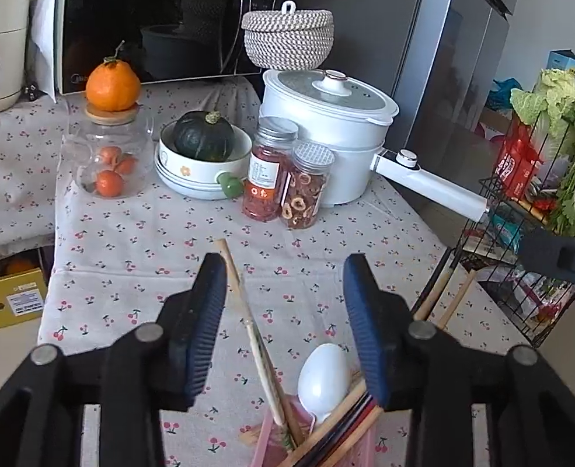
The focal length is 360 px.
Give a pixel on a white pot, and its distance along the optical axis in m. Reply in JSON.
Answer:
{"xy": [328, 132], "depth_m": 0.501}

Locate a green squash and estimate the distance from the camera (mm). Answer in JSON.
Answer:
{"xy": [202, 150], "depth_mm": 511}

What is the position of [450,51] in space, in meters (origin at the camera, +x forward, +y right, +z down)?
(0.689, 0.384, -0.406)

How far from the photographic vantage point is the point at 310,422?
0.762 ft

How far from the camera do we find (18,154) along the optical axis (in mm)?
491

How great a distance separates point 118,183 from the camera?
48.8 centimetres

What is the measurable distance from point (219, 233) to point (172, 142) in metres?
0.16

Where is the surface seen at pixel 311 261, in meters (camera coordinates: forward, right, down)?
(0.494, 0.033, 0.039)

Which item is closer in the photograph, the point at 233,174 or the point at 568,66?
the point at 233,174

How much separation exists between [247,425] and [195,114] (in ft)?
1.44

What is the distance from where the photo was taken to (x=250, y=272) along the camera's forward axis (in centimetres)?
45.3

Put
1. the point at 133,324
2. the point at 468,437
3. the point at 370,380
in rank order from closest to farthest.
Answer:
1. the point at 468,437
2. the point at 370,380
3. the point at 133,324

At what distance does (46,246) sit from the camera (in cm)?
60.2

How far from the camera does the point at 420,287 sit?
49.2 cm

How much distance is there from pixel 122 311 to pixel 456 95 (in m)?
0.98

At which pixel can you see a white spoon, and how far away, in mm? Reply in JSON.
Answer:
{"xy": [323, 375], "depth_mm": 218}

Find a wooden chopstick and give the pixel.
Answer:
(252,331)

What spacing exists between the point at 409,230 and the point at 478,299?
0.582 ft

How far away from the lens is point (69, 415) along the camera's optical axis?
0.190 ft

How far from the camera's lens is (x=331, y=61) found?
80.5cm
